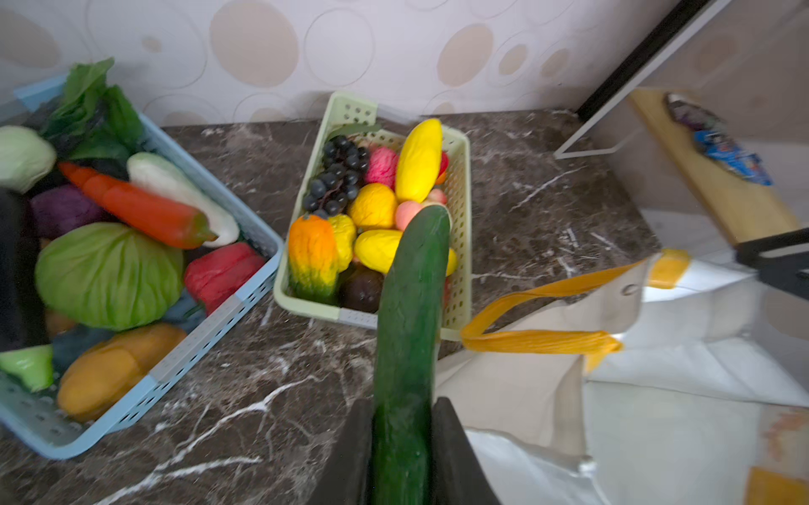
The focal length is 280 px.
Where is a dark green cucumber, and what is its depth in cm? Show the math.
Pixel: (408, 328)
Edges: (376, 352), (434, 357)
Size in pixels = √((434 - 376)² + (357 - 352)²) = 58 px
Physical size ≈ 2.0 cm
Depth = focal length × physical size / size in pixels = 280 × 2.0 / 58 = 9.7 cm
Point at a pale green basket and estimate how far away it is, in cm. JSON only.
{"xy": [349, 109], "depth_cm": 40.5}
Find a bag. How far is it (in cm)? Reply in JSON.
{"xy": [653, 409], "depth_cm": 32.0}
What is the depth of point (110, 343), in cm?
23.8
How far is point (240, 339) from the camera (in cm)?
32.0
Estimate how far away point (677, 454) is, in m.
0.274
